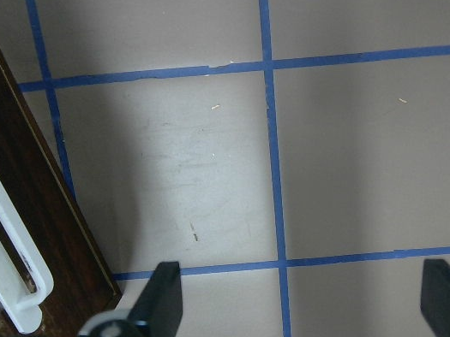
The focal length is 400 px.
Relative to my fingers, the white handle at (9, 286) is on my left.
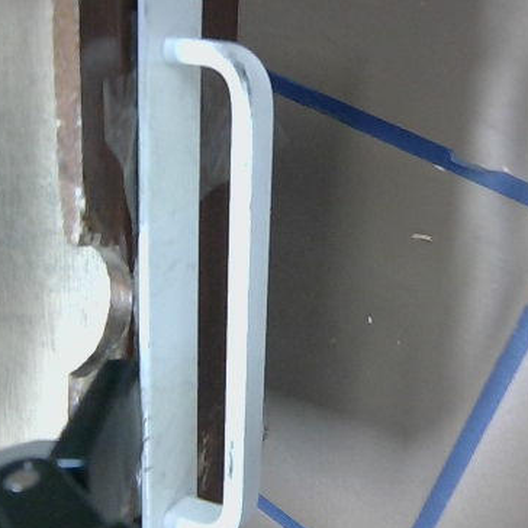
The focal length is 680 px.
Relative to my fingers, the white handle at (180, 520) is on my left.
